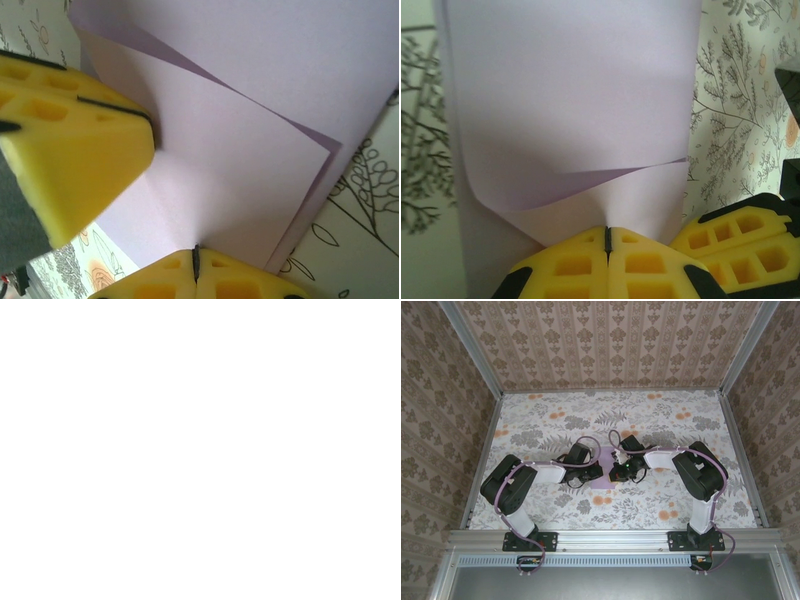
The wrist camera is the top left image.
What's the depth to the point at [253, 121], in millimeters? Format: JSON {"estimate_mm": 66}
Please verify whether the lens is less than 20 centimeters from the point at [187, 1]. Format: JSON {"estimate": true}
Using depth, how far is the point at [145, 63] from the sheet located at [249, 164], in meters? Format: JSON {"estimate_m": 0.043}
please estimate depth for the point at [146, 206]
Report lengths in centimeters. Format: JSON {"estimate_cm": 10.6}
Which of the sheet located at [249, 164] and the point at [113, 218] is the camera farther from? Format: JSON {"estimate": "point at [113, 218]"}
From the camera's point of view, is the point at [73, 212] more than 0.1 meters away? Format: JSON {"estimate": false}
